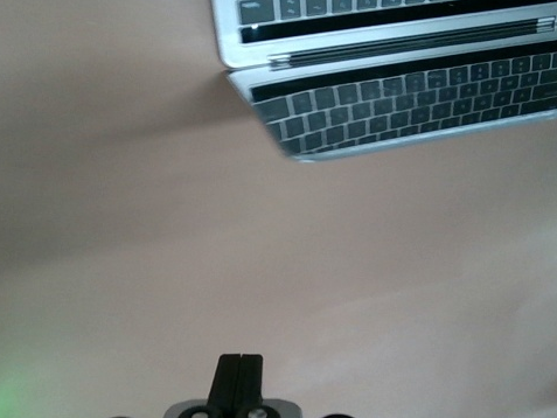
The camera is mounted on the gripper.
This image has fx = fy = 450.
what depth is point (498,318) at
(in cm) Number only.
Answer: 55.4
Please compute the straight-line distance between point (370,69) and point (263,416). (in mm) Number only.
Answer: 284
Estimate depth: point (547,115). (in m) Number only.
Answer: 0.266
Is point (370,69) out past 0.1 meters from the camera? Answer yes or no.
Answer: yes
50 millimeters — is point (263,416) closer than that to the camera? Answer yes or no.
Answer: no
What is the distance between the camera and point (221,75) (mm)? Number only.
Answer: 334
